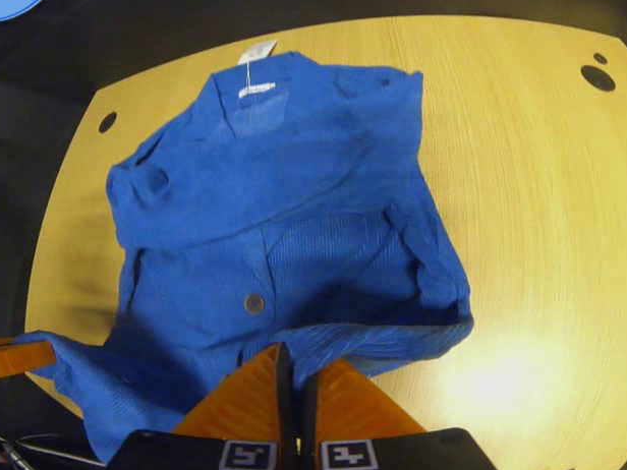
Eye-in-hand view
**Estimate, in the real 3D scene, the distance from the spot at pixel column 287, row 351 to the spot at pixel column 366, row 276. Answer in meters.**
About 0.170 m.

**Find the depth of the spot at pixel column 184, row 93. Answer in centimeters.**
About 47.7 cm.

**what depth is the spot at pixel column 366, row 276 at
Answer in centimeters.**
About 29.5 cm.

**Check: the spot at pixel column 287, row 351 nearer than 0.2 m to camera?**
Yes.

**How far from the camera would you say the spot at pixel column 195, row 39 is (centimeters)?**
About 46.1 cm.

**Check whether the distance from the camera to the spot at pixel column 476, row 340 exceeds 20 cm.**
Yes.

